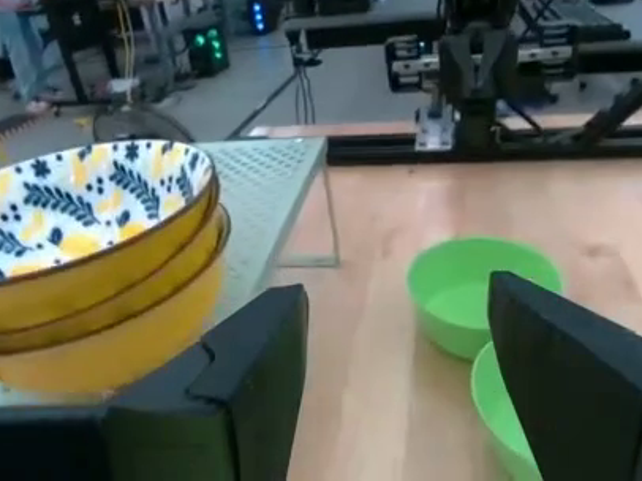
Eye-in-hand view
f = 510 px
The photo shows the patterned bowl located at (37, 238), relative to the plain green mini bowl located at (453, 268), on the left.
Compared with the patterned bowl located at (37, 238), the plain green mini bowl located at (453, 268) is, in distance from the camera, farther.
